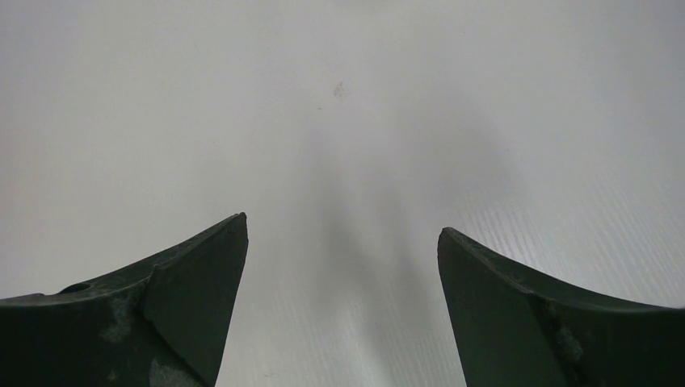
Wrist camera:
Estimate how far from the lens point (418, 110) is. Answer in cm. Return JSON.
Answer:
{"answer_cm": 26.4}
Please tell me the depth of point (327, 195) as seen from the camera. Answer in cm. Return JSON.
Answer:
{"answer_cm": 26.5}
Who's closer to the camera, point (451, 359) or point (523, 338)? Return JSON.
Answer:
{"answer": "point (523, 338)"}
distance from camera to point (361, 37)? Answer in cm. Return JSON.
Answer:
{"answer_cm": 28.6}
